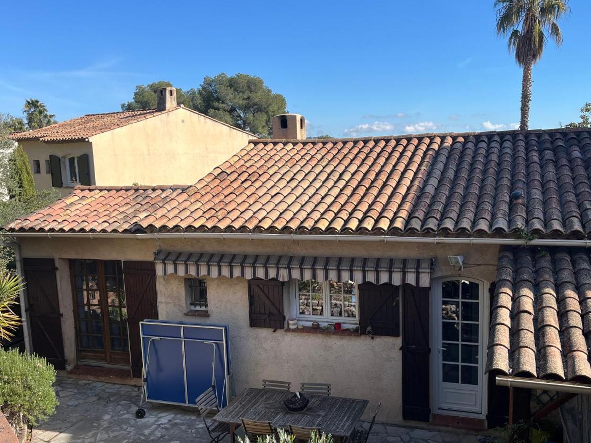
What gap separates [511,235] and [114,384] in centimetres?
1079

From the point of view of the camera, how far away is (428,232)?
9999 mm

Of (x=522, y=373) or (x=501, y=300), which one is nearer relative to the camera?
(x=522, y=373)

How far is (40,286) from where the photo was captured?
14956mm

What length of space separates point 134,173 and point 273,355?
21397mm

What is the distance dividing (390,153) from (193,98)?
2027 inches

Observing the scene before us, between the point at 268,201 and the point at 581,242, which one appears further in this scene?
the point at 268,201

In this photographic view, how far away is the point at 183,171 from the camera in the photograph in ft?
110

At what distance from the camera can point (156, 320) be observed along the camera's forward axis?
13.4 m

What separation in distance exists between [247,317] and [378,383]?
3347 millimetres

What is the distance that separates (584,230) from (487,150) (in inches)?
183

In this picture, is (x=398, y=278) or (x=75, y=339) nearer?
(x=398, y=278)

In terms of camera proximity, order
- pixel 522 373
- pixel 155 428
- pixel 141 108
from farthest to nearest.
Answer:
pixel 141 108, pixel 155 428, pixel 522 373

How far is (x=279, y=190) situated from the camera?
510 inches

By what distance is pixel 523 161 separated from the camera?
12.3 metres

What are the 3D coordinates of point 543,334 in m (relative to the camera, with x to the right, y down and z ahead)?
(3.37, 1.53, 7.00)

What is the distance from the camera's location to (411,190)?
1171 cm

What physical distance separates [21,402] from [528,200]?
11.1 metres

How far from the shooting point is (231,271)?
38.6ft

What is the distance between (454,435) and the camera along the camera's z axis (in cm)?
1059

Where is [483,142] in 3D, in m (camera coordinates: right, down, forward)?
(4.93, -2.05, 13.76)

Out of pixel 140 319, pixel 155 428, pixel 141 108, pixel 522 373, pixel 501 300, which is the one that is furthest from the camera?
pixel 141 108

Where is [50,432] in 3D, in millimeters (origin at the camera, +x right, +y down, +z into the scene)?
(-5315, 4589, 11501)
